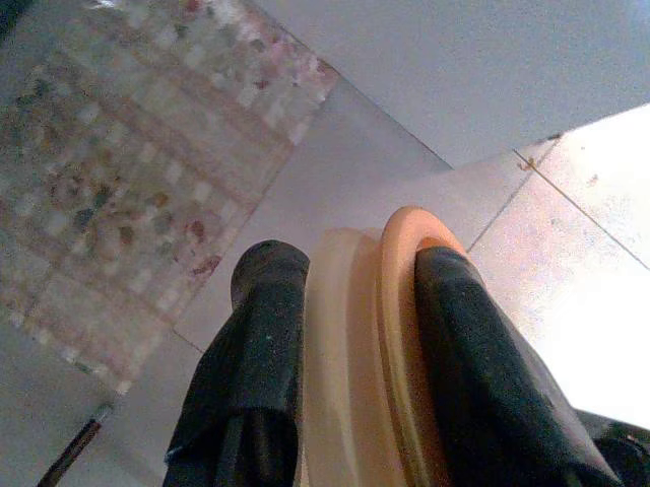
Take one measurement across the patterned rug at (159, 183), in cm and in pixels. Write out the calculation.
Real size ≈ 39.4 cm
Edges: (23, 94), (235, 234)
Apparent size = √((235 - 23)² + (234 - 94)²) = 254 px
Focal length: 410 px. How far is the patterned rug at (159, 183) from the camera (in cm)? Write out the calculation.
Depth = focal length × real size / apparent size = 410 × 39.4 / 254 = 63.6 cm
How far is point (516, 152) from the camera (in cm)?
67.7
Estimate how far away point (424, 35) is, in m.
0.396
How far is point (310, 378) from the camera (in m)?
0.067
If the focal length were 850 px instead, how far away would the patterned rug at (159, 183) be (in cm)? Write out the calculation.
Depth = focal length × real size / apparent size = 850 × 39.4 / 254 = 131.9 cm
